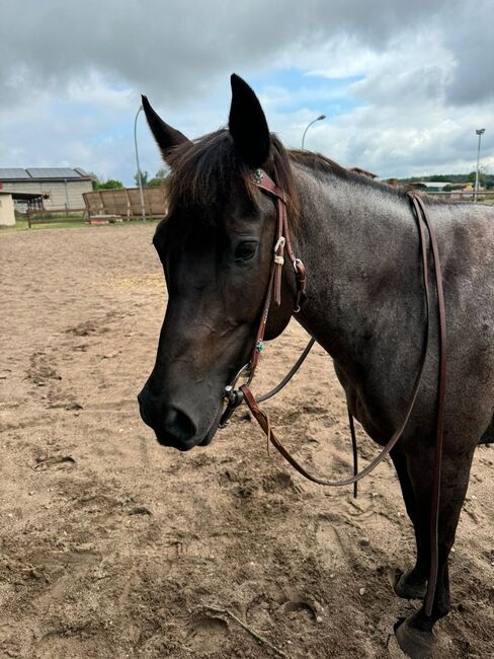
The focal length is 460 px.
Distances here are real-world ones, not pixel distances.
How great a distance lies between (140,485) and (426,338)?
2.66 metres

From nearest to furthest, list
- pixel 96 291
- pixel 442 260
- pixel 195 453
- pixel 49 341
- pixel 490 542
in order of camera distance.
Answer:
pixel 442 260 → pixel 490 542 → pixel 195 453 → pixel 49 341 → pixel 96 291

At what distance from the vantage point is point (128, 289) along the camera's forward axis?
10.9m

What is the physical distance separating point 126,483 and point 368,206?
2887 millimetres

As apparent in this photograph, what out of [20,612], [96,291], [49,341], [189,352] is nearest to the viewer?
[189,352]

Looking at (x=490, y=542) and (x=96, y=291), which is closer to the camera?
(x=490, y=542)

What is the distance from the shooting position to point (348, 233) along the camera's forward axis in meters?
2.10

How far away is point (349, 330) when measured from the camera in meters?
2.12

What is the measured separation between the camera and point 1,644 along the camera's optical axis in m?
2.45

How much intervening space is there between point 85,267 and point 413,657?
13782 millimetres

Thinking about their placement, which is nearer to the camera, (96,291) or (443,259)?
(443,259)

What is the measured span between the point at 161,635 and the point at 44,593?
790 mm

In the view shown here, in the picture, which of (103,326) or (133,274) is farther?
(133,274)

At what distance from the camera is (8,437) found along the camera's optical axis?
177 inches

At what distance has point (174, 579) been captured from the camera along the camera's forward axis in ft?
9.37

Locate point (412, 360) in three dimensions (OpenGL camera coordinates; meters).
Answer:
(0.75, -0.14, -2.11)

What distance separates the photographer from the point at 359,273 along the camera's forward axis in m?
2.09

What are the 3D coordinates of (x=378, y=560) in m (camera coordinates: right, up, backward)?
(0.85, -1.49, -2.99)

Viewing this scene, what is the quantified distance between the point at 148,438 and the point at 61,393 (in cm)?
163

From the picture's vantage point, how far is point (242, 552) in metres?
3.07

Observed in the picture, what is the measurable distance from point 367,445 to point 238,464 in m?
1.24

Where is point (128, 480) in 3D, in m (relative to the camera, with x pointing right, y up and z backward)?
(-0.98, -1.24, -3.81)

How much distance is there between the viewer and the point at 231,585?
281cm
